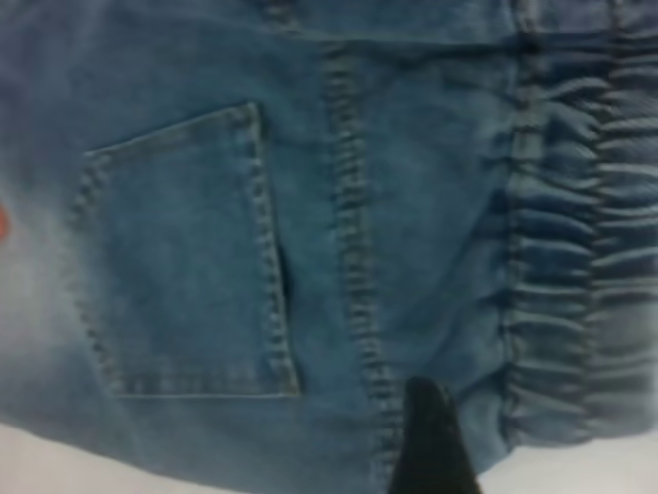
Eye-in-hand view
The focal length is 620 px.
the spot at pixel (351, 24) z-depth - 20.4cm
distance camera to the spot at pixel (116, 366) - 29.6cm
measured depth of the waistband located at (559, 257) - 17.5cm
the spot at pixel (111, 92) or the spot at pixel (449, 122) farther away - The spot at pixel (111, 92)
